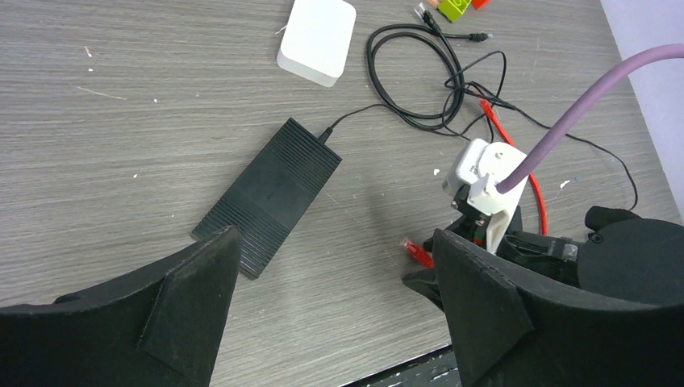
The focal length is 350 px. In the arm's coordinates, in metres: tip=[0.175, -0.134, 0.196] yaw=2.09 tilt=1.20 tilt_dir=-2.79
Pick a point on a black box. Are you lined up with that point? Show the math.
Black box: at (270, 193)
Going straight down, the gripper lands at: (261, 269)
Offset right in the image ~ 0.003 m
Offset up in the image ~ 0.065 m
Image right, in the arm's axes = (cos(yaw), sin(yaw)) = (cos(2.09), sin(2.09)) = (-0.496, 0.868)
Image up, in the arm's axes = (-sin(yaw), cos(yaw)) = (-0.868, -0.496)
Move = offset right * image right + offset up * image up = 0.003 * (-0.496, 0.868) + 0.065 * (-0.868, -0.496) = (-0.058, -0.030) m
Target = tip + move = (0.175, -0.134) + (-0.058, -0.030) = (0.117, -0.164) m
Length of the move = sqrt((-0.058)**2 + (-0.030)**2) = 0.065 m
Lined up (within 0.02 m)? 0.065 >= 0.02, so no
